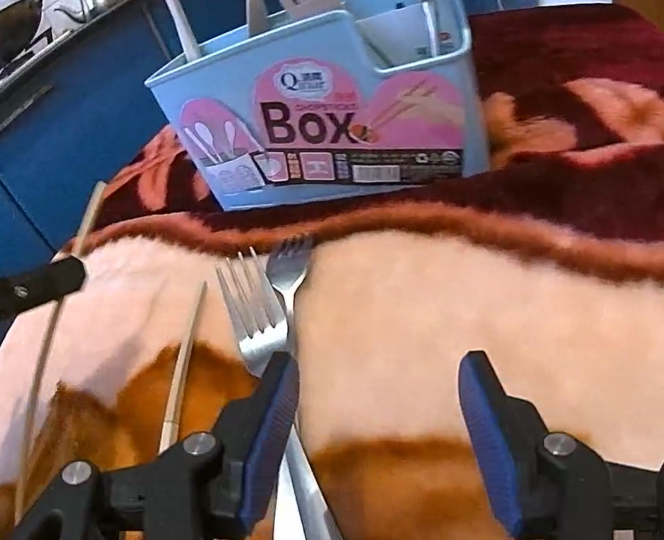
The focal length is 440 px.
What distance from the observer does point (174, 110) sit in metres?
0.245

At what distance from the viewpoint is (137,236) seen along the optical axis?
1.053 ft

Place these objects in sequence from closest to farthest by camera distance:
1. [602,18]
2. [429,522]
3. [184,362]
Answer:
[429,522]
[184,362]
[602,18]

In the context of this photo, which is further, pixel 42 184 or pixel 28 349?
pixel 42 184

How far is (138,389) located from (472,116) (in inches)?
8.86

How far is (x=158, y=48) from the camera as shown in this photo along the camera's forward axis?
2.174ft

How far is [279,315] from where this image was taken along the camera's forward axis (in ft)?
0.646

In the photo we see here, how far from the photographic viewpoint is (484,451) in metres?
0.088

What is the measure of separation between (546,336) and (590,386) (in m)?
0.026

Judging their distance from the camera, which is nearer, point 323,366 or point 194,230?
point 323,366

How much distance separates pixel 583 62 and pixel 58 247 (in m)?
0.840

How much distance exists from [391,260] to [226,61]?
135 mm

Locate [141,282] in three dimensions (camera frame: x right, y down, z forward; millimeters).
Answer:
(-128, 9, 271)

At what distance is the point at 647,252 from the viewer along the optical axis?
145mm

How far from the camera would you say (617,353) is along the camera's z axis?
0.126 metres

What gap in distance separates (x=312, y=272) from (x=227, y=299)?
0.046 metres

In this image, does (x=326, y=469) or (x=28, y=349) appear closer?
(x=326, y=469)

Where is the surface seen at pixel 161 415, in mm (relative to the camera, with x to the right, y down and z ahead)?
(-83, 70, 188)

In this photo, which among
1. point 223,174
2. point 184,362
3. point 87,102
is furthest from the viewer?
point 87,102

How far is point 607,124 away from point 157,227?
0.327 meters

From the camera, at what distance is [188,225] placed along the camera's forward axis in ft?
0.982

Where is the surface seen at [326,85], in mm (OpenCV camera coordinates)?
(-4, -92, 204)

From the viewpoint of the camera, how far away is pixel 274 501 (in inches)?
5.51
